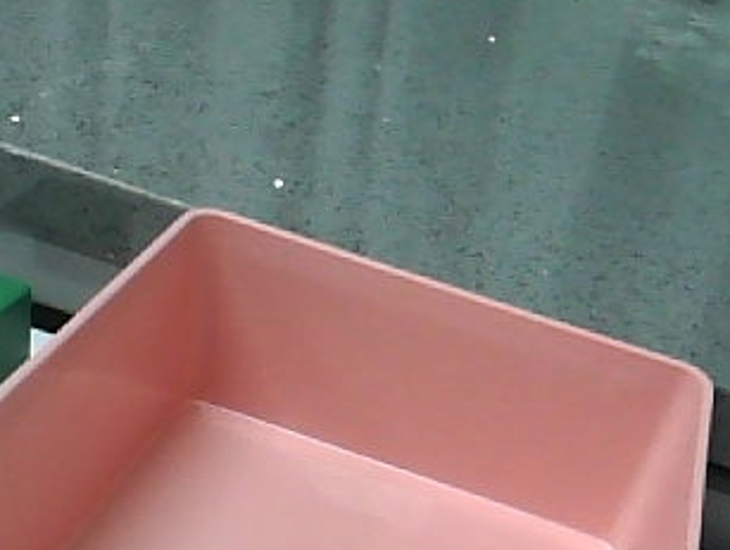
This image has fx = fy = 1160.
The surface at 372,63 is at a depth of 29.4 in.
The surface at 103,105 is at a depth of 24.0 in.
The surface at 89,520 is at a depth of 18.7 in.
